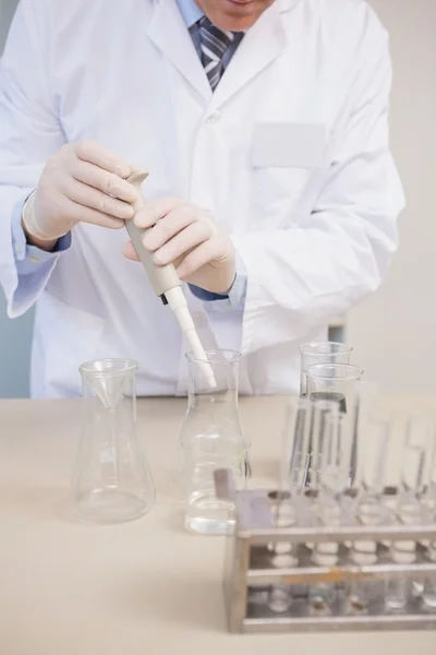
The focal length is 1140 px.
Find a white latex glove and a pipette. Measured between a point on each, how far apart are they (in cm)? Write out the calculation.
White latex glove: at (79, 192), depth ≈ 123.3 cm
Pipette: at (167, 281), depth ≈ 114.1 cm
Offset across the image ≈ 14.1 cm
Depth offset = 123.3 - 114.1 = 9.2 cm
Total distance = √(offset across the image² + depth offset²) = √(14.1² + 9.2²) = 16.8 cm
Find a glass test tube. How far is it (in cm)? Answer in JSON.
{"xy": [331, 501], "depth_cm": 89.8}
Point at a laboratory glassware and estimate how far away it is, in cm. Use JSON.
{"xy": [370, 502], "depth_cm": 90.1}
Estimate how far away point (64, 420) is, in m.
1.30
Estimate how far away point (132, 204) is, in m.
1.19
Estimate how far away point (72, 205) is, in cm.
125.0
